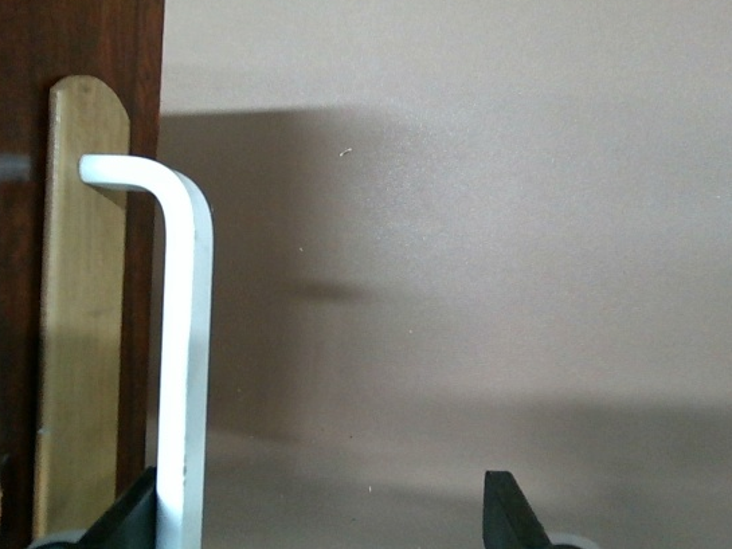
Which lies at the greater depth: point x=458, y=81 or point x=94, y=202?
That's point x=458, y=81.
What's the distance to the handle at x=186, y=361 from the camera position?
Maybe 0.129m.
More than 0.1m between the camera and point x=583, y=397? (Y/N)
Y
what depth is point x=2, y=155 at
0.122m from the camera.
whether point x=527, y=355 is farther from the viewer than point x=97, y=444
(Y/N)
Y
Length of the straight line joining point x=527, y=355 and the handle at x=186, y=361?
My estimate is 0.173m.
